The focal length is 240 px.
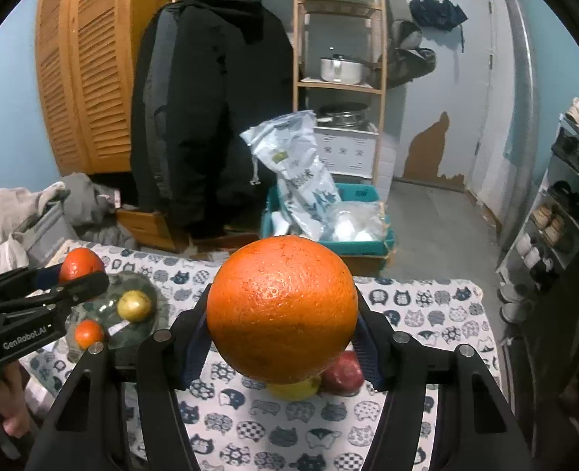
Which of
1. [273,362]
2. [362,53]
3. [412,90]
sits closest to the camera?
[273,362]

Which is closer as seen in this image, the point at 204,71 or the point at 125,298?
the point at 125,298

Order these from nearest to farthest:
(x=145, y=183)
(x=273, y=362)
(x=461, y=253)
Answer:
(x=273, y=362) < (x=145, y=183) < (x=461, y=253)

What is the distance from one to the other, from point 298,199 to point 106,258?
1.801ft

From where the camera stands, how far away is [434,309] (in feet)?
1.327

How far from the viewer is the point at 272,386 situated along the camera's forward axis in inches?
11.22

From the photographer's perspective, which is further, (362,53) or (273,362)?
(362,53)

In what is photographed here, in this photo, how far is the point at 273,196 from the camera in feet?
2.401

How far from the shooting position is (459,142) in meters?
1.315

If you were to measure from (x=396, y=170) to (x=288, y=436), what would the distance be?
1.705m

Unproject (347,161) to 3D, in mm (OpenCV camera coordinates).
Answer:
(197, -247, 770)

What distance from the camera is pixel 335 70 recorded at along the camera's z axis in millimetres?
636

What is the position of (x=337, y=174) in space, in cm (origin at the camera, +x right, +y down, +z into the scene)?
(16.7, -21.2, 80.4)

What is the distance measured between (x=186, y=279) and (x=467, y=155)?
191.7cm

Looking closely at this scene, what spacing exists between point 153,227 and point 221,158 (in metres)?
0.506

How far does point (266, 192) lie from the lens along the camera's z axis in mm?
737

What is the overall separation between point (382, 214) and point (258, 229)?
1.745 ft

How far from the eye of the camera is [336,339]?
8.1cm

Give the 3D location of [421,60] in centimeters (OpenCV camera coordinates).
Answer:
(43.6, -55.8, 53.3)

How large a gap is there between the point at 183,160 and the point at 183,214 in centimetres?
17.5

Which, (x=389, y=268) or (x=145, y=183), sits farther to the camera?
(x=389, y=268)

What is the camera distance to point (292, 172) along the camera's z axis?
0.603 m

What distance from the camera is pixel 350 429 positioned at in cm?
25.8
